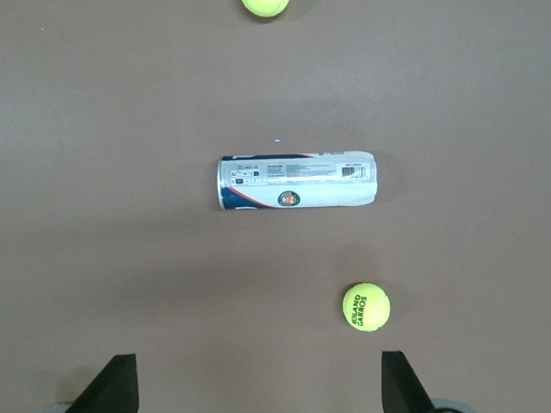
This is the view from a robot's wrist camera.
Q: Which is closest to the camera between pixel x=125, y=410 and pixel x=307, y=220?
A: pixel x=125, y=410
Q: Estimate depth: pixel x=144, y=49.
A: 590 millimetres
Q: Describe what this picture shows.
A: A white and blue cylindrical container lies on its side on a plain grey-brown surface with two yellow-green tennis balls, one cut off at the top edge, and black gripper fingers show at the bottom.
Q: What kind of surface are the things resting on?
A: A plain, smooth grey-brown surface
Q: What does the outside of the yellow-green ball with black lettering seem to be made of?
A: Fuzzy felt
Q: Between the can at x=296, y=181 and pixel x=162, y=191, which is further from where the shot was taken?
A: pixel x=162, y=191
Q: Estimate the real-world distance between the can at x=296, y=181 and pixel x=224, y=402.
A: 396 millimetres
